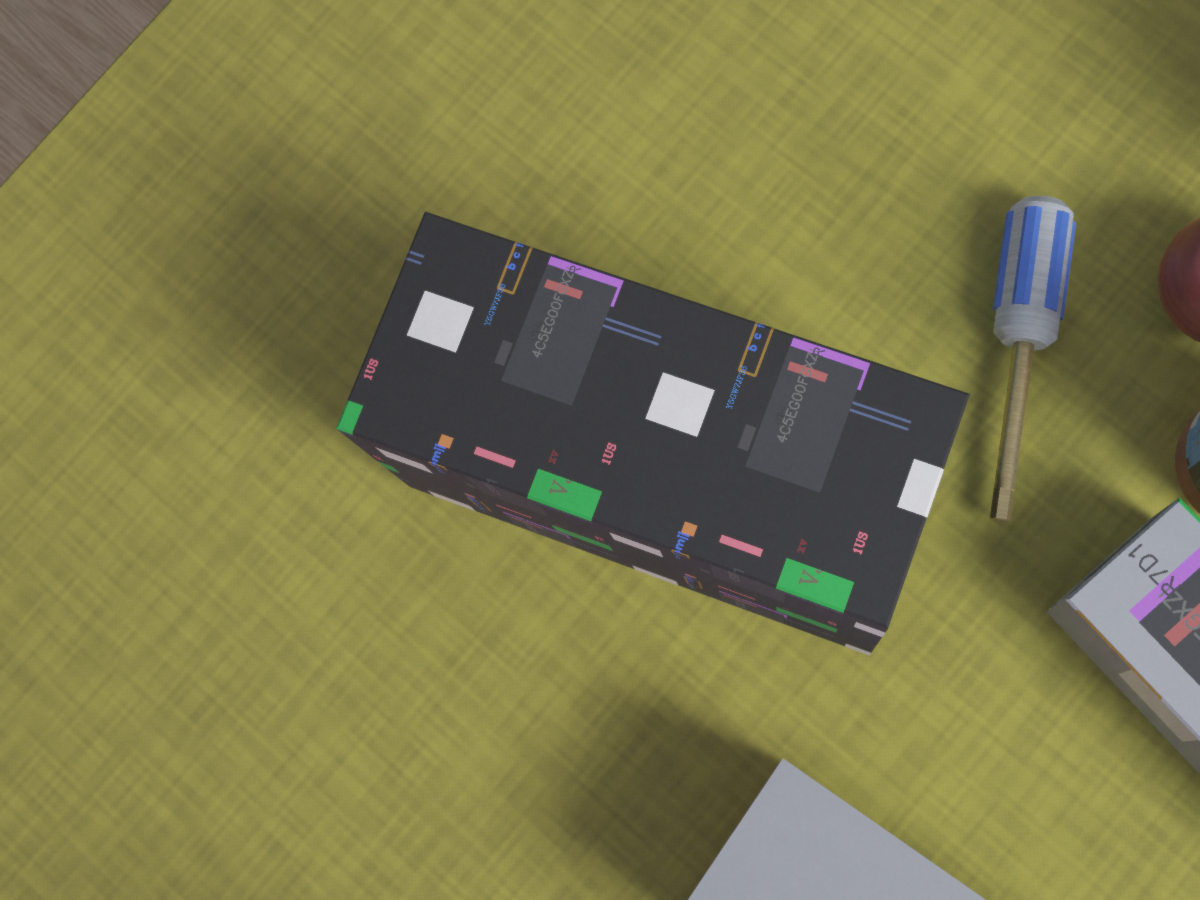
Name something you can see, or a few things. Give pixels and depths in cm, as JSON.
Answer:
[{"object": "box", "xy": [654, 430], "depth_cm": 44.5}]

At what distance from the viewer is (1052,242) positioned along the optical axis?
0.52 metres

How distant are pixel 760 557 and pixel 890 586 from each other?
3.5 cm

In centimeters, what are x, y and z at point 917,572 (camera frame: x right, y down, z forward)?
(10.1, 3.9, 52.4)

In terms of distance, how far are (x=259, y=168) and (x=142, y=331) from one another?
2.75 inches

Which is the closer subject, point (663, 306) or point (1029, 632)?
point (663, 306)

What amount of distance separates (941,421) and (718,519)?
0.212 ft

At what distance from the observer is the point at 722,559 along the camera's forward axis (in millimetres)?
436

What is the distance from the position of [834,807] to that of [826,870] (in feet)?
0.06

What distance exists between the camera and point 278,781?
0.53m

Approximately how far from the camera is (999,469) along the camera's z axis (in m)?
0.52

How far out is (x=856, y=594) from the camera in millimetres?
431

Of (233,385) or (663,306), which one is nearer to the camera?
(663,306)

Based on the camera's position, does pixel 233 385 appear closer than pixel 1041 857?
No

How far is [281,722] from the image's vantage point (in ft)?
1.76

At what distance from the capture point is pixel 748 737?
519 millimetres

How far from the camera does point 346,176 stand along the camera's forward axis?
1.876ft

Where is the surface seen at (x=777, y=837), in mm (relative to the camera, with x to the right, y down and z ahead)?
(50, 108, 460)
